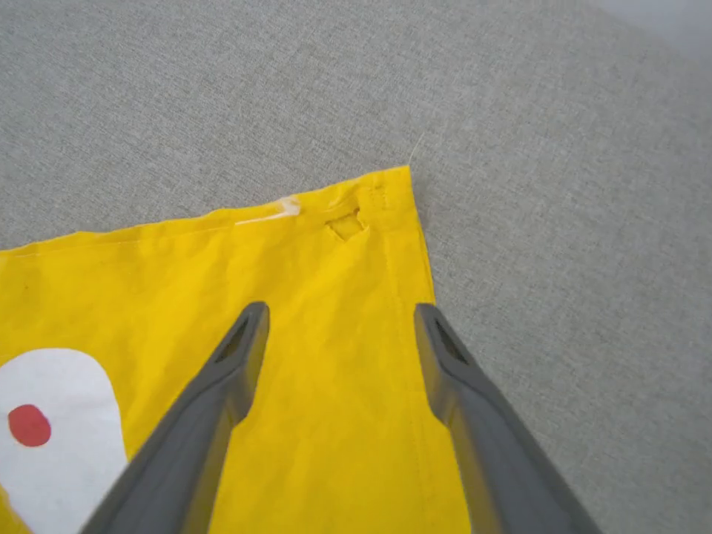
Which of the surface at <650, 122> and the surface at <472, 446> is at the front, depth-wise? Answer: the surface at <472, 446>
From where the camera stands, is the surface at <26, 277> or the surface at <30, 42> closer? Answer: the surface at <26, 277>
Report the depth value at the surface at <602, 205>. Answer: approx. 186 mm
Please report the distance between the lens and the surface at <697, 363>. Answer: approx. 176 mm
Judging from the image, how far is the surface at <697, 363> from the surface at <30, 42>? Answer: approx. 403 mm
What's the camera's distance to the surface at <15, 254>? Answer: approx. 169 mm
